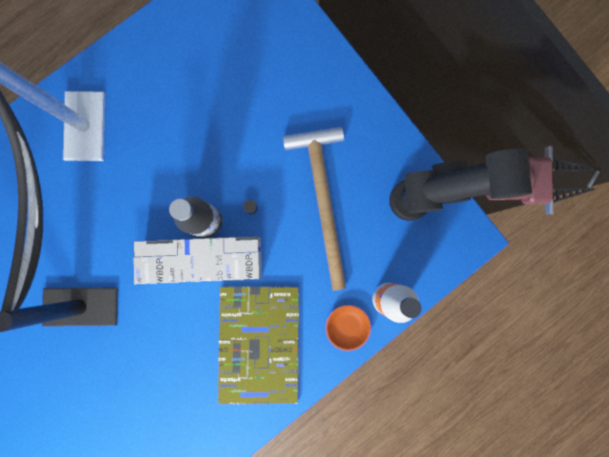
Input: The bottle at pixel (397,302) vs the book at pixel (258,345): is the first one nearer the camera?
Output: Yep
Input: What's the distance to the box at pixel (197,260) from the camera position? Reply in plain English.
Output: From the viewpoint of this photo, the box at pixel (197,260) is 100.6 cm away.
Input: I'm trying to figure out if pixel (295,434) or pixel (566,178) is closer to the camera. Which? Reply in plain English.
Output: The nearer to the camera, of pixel (295,434) and pixel (566,178), is pixel (566,178).
